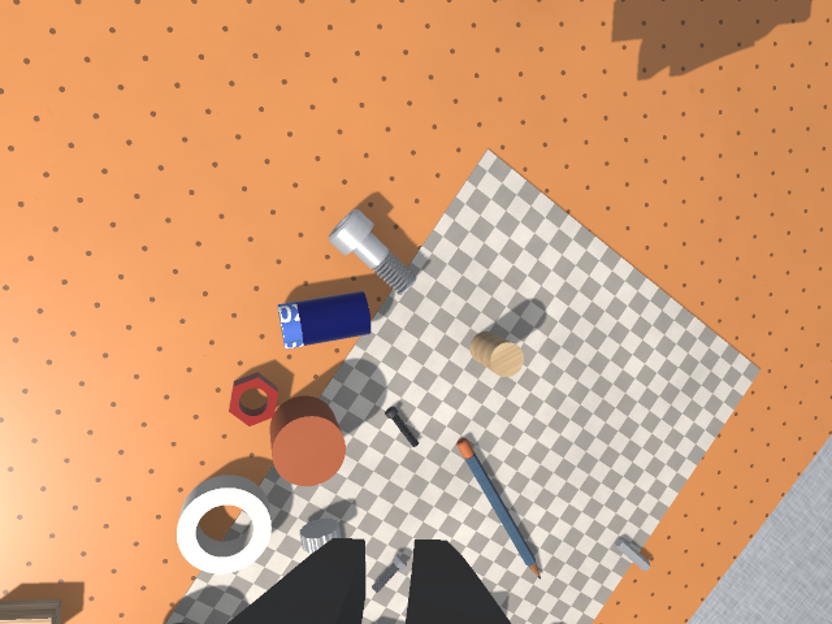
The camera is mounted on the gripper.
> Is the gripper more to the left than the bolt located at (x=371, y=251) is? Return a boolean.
False
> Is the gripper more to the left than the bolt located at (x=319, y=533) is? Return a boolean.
False
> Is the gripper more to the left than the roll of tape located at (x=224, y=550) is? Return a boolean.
False
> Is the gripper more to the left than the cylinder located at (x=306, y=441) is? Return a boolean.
False
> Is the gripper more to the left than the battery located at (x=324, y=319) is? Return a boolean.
False
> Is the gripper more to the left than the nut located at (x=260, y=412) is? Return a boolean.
False
